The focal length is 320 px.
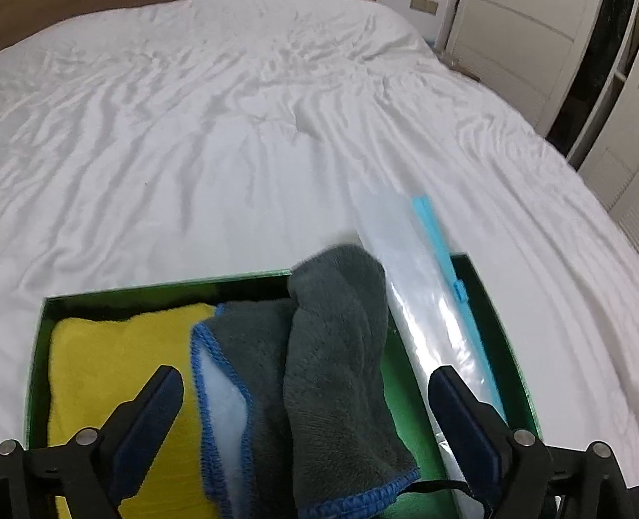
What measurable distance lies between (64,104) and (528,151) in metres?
0.730

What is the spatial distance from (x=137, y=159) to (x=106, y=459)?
0.279m

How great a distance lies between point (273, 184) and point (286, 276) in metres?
0.107

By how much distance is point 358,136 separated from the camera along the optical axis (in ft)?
1.092

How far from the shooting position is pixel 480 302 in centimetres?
19.8

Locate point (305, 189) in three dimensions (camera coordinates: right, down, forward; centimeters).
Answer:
(-1.1, -5.7, 25.8)

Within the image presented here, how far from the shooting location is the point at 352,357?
0.406 feet

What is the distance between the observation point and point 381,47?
0.629 m

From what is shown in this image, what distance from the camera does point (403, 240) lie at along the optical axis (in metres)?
0.227

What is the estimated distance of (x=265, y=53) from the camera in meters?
0.513

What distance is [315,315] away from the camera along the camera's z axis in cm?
13.2

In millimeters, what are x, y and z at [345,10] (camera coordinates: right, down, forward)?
(83, -682, 678)

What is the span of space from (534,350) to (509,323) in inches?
1.18

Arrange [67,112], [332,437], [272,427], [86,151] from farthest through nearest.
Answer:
[67,112] → [86,151] → [272,427] → [332,437]

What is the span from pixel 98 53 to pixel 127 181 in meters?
0.628

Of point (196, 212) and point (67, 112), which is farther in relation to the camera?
point (67, 112)

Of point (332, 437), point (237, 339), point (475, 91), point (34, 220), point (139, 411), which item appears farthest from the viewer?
point (475, 91)

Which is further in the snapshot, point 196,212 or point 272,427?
point 196,212

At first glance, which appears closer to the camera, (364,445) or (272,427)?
(364,445)

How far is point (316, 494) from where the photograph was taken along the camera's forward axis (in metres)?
0.083

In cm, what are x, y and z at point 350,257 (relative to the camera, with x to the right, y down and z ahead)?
(1.5, -0.1, 15.3)

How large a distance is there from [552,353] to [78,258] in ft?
1.183

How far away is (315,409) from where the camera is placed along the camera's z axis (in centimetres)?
10.8
